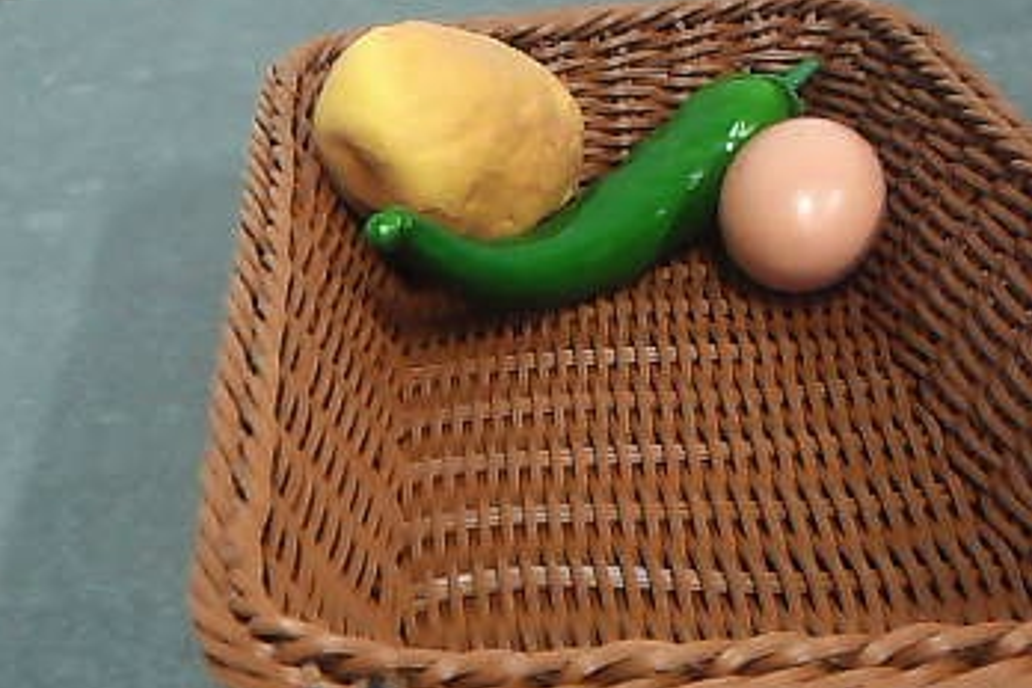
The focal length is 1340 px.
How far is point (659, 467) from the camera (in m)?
0.32
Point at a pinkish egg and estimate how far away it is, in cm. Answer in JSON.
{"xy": [799, 206], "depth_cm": 35.3}
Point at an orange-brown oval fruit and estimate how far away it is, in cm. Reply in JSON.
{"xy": [449, 129], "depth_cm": 34.5}
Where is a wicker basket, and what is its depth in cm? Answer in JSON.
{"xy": [354, 437], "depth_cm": 30.5}
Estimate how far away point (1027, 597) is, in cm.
27.8
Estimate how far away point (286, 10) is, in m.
0.66
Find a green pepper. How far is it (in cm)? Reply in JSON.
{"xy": [606, 223], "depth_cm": 37.0}
